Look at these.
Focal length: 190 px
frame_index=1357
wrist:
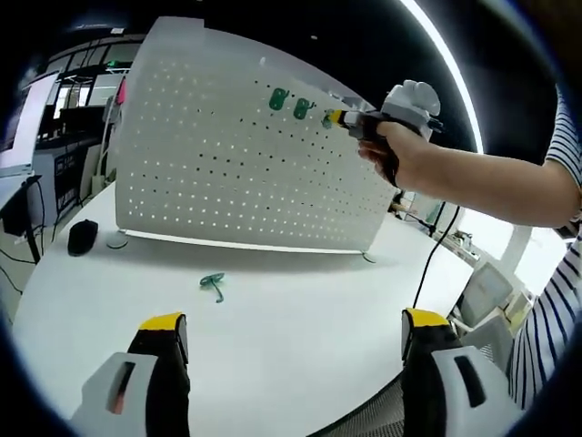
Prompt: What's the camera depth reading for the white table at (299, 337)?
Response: 9.7 in

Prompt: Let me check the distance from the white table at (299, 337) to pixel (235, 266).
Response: 7.1 in

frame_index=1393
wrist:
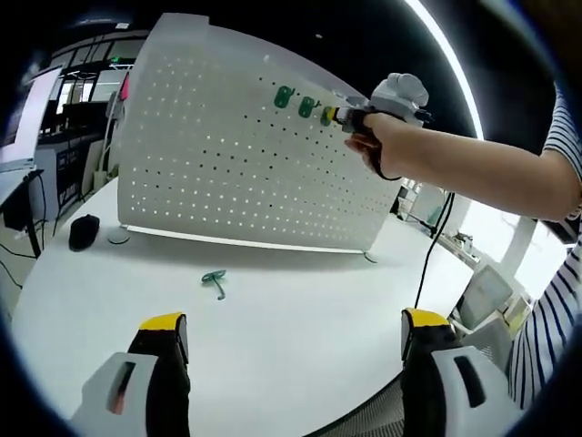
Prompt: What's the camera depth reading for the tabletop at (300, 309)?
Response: 11.8 in

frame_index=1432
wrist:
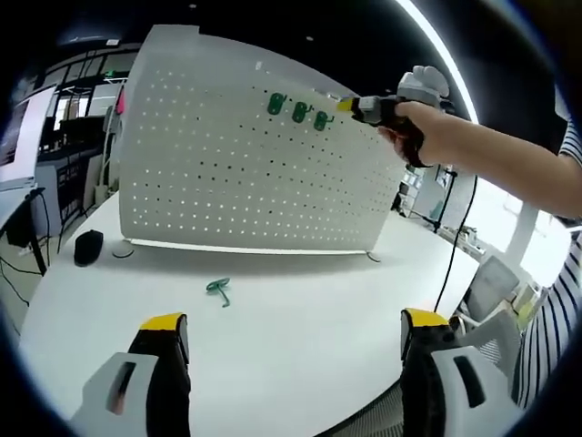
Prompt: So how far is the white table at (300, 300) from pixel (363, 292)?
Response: 6.4 in

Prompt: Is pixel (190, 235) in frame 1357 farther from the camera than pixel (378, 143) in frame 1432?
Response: no

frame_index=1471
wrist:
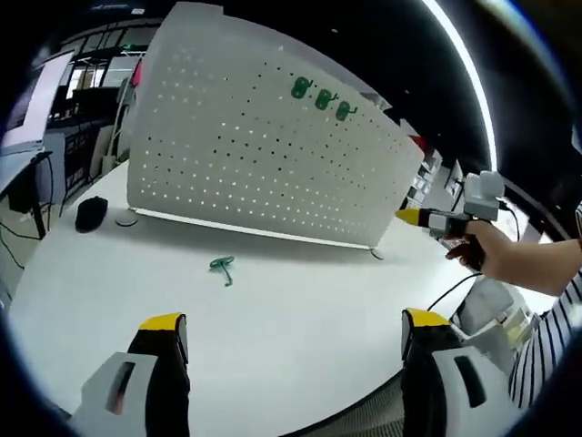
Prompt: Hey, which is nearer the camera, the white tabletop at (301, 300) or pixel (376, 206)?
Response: the white tabletop at (301, 300)

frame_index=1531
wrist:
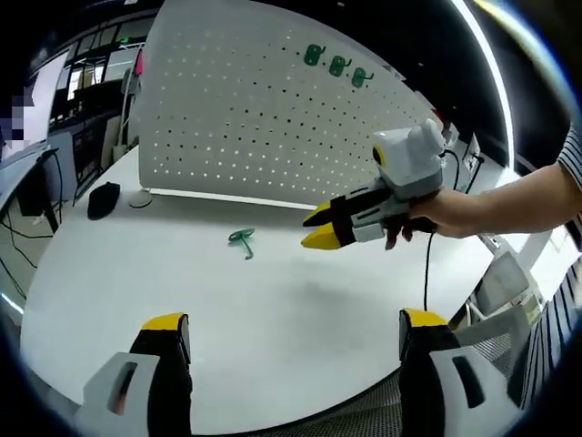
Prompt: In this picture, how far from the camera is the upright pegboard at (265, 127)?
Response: 12.1 in

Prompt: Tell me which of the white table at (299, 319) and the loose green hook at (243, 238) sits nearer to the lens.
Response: the white table

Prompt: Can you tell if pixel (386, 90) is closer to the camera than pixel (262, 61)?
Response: no

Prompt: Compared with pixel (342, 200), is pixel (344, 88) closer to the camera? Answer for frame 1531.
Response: no

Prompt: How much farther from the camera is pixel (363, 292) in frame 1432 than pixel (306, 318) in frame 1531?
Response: 7.0 in

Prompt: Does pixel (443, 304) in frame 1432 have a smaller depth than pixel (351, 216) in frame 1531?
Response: no

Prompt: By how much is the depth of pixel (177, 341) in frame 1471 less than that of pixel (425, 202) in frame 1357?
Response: 151.7 in

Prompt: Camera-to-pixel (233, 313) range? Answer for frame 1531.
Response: 7.6 in

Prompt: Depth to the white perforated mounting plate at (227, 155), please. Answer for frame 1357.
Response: 12.4 in

